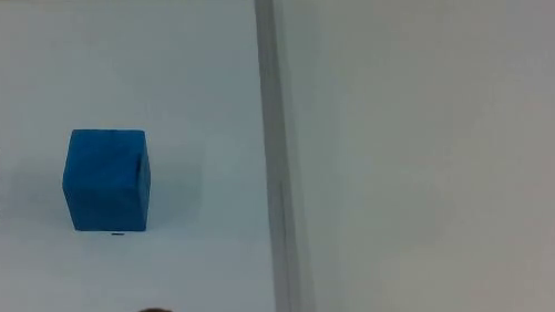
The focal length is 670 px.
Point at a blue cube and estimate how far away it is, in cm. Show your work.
Position in the image: (108, 172)
Endpoints: (106, 130), (106, 230)
Size in the image = 230 - 130 = 100 px
Physical size ≈ 6.6 cm
Depth = focal length * physical size / size in the image = 670 * 6.6 / 100 = 44.2 cm
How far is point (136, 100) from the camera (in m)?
0.533
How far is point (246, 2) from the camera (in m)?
0.610
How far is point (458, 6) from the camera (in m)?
0.600
